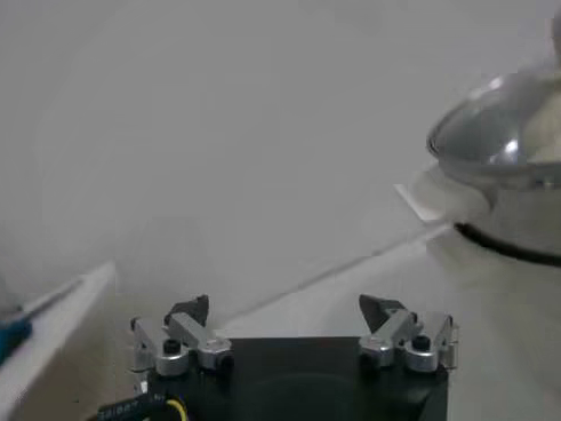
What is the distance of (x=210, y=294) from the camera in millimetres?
677

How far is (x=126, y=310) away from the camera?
68.4cm

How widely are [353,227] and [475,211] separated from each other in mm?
370

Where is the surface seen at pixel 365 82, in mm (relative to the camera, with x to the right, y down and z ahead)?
(127, -191, 570)

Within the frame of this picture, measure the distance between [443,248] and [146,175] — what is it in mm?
463

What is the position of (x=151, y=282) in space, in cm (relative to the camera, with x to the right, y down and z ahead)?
(-23.4, 12.9, 66.7)

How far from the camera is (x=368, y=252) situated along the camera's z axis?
2.157ft

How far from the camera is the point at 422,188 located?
1.041ft

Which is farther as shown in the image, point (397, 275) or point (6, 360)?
point (397, 275)

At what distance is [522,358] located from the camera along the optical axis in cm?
35.9

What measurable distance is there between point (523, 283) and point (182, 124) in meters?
0.49

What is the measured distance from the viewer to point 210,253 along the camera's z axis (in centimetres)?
65.2

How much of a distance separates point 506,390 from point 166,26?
1.973 feet

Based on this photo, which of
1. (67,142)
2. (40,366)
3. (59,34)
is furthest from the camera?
(67,142)

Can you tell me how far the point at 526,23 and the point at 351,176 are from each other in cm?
32.4

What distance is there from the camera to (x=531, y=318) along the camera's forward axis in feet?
0.97

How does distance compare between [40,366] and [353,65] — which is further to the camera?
[353,65]

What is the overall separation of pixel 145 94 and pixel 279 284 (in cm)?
38.6

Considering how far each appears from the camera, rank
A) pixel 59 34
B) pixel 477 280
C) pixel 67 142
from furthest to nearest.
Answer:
pixel 67 142
pixel 59 34
pixel 477 280

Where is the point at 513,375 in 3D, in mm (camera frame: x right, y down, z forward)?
(214, 152, 349)

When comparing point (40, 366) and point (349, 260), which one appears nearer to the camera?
point (40, 366)

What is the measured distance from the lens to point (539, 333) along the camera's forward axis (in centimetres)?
29.6

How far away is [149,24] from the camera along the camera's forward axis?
0.54 m
